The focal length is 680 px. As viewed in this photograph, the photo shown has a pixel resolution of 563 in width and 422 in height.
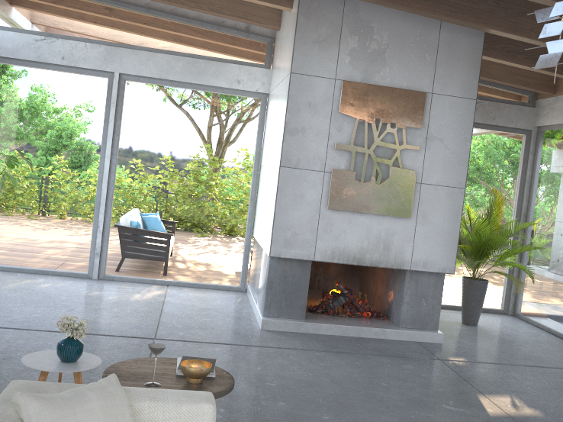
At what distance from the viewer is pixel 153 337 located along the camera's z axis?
6309mm

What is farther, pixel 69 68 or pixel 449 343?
pixel 69 68

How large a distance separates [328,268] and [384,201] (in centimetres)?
237

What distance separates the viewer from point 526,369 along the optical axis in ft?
21.6

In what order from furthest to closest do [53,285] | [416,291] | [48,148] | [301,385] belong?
1. [48,148]
2. [53,285]
3. [416,291]
4. [301,385]

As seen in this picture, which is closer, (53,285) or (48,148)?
(53,285)

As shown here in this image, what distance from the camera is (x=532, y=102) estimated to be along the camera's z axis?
950 cm

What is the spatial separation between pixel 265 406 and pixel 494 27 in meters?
4.26

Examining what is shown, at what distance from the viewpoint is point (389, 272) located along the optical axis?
7997 mm

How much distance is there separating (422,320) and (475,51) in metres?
2.98

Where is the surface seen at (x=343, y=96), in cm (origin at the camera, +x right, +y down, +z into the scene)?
(65, -119, 699)

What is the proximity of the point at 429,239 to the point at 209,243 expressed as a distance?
318cm

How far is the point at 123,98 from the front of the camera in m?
8.82

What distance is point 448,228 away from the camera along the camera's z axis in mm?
7268

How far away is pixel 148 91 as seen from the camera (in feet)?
29.2

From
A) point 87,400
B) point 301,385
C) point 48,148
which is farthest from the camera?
point 48,148

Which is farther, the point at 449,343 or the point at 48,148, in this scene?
the point at 48,148

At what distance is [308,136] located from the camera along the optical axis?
276 inches

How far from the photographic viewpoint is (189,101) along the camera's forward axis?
895cm

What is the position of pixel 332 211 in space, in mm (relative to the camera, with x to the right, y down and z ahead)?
(543, 8, 7100)

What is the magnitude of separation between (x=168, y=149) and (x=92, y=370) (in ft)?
14.1

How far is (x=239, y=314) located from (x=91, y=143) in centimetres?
307

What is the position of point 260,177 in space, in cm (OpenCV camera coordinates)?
(-27, -44, 894)
